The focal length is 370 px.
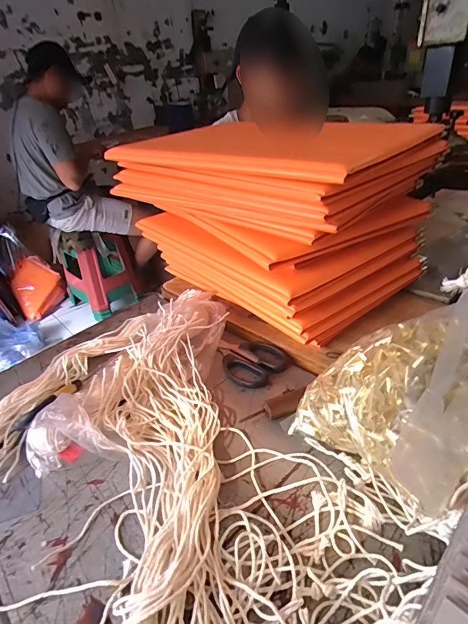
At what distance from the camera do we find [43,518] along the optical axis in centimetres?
32.8

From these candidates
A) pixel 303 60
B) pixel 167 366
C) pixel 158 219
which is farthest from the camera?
pixel 303 60

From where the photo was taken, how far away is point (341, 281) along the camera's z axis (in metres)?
0.41

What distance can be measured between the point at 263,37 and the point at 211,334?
100.0 centimetres

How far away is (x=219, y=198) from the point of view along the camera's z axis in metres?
0.41

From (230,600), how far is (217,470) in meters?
0.10

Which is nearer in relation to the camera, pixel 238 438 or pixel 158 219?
pixel 238 438

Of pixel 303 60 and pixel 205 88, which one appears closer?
pixel 303 60

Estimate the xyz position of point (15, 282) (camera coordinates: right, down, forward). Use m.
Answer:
(-1.365, -0.184, 2.324)

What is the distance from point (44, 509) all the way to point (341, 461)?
27.3cm

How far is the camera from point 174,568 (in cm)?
26.5

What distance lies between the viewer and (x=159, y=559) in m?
0.27

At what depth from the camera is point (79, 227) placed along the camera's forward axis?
1908mm

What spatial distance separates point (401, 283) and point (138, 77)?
250.4 cm

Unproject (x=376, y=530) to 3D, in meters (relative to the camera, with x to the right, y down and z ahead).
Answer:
(0.112, 0.171, 0.290)

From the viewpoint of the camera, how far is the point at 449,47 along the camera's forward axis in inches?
25.55

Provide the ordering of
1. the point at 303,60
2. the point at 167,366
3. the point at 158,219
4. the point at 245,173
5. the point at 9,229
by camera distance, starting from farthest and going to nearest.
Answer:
1. the point at 9,229
2. the point at 303,60
3. the point at 158,219
4. the point at 167,366
5. the point at 245,173

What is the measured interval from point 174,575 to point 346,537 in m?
0.13

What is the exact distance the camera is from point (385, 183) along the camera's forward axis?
1.201 ft

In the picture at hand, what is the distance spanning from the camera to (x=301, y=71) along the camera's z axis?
0.92 meters

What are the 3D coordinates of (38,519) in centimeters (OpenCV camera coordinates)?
(-17.2, 18.3, 32.7)

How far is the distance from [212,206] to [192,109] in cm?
217.0

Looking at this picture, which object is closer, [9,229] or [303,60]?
[303,60]
